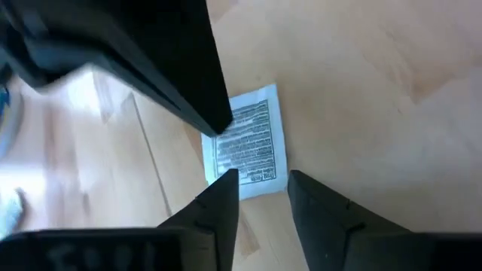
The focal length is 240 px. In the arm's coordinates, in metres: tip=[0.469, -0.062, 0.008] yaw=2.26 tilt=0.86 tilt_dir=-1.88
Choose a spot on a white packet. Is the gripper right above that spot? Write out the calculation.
White packet: pixel (245, 143)
Where the gripper would land: (265, 180)
Gap right in the picture ~ -0.004 m
Gap up in the picture ~ 0.015 m
Picture right, in the arm's axes = (cos(yaw), sin(yaw)) = (cos(2.26), sin(2.26)) = (-0.636, 0.772)
Picture up, in the arm's axes = (-sin(yaw), cos(yaw)) = (-0.772, -0.636)
Move = gap right * picture right + gap up * picture up = -0.004 * (-0.636, 0.772) + 0.015 * (-0.772, -0.636) = (-0.009, -0.013) m
Target = tip + move = (0.469, -0.062) + (-0.009, -0.013) = (0.460, -0.075) m
Length of the move = sqrt((-0.009)**2 + (-0.013)**2) = 0.016 m
Lined up (within 0.02 m)? 0.016 < 0.02, so yes
